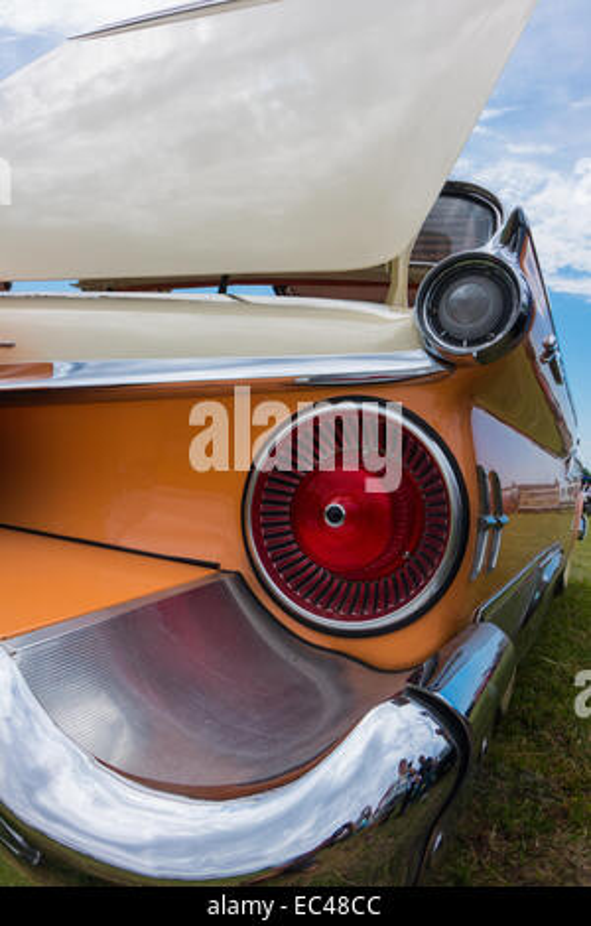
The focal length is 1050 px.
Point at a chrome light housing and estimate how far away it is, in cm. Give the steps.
Position in the image: (353, 521)
Endpoints: (308, 410), (398, 627)
Span in pixels = √((398 − 308)² + (627 − 410)²) = 235 px
True span ≈ 22.9 cm
Distance from the camera = focal length × true span / span in pixels = 1050 × 22.9 / 235 = 102.3 cm
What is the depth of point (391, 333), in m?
1.01
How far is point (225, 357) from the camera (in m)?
1.02
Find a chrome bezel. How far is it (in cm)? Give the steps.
Position in the image: (452, 542)
Endpoints: (347, 635), (393, 408)
Span in pixels = √((393 − 347)² + (635 − 408)²) = 232 px
True span ≈ 22.1 cm
Distance from the camera = focal length × true span / span in pixels = 1050 × 22.1 / 232 = 100.0 cm
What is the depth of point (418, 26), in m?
1.09
